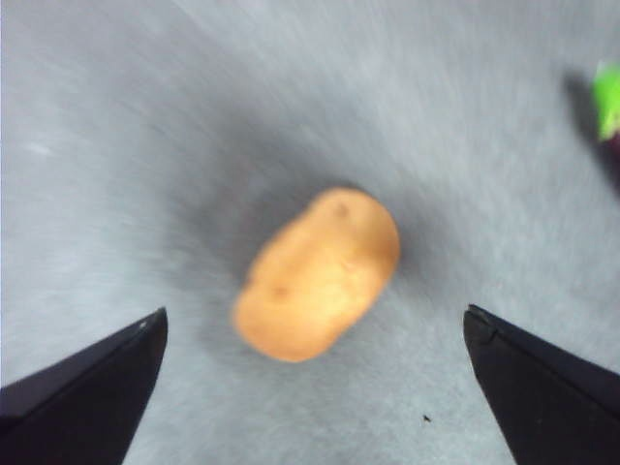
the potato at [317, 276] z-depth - 20.8 cm
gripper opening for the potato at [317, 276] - 6.1 cm
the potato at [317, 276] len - 10.0 cm
